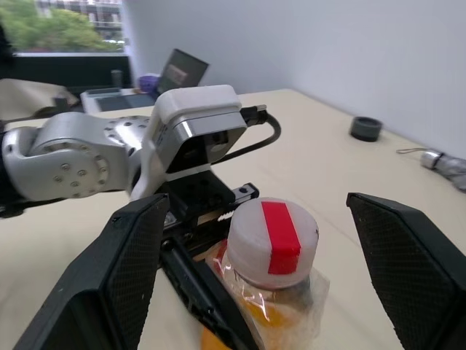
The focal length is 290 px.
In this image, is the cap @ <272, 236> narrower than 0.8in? No.
